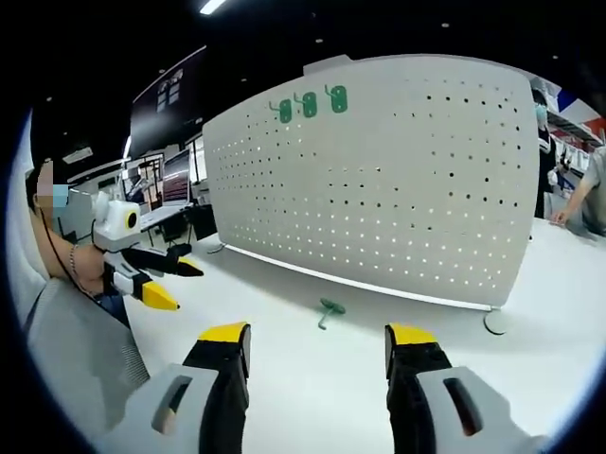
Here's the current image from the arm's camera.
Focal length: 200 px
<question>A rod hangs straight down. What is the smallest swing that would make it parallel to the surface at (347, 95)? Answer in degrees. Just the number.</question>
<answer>0</answer>
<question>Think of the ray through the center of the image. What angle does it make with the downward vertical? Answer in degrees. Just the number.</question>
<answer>71</answer>
